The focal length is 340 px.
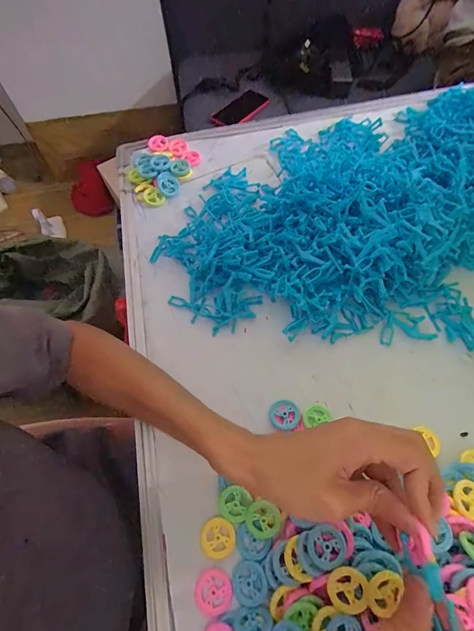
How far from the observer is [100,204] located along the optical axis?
49.92 inches

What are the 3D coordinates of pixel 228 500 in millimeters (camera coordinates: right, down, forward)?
(-8, 164, 300)

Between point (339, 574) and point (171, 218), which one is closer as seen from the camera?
point (339, 574)

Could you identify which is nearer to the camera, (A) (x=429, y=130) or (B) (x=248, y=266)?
(B) (x=248, y=266)

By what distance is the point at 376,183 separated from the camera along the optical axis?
1.329 feet

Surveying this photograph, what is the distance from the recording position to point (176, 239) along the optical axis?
42.5cm

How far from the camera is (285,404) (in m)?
0.336

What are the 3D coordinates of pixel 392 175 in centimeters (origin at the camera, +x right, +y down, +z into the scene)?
(18.8, -16.9, 40.9)

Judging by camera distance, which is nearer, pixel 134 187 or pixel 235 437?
pixel 235 437

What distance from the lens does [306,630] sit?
0.804ft

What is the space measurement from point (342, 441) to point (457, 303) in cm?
25.4

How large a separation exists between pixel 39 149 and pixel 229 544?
1.418 metres

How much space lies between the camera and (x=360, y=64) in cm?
91.0

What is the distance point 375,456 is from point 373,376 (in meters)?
0.160

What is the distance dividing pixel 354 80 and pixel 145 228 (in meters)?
0.818

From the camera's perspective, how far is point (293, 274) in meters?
0.376

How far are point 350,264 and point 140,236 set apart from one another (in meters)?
0.275

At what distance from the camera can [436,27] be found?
2.992 feet

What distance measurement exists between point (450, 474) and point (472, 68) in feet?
2.989

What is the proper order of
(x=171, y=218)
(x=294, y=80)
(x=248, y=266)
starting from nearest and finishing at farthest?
(x=248, y=266)
(x=171, y=218)
(x=294, y=80)

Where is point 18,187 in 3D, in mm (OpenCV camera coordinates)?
(-823, -482, 1269)

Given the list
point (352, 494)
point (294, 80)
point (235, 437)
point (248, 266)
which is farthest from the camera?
point (294, 80)

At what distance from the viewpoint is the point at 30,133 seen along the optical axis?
1150 mm
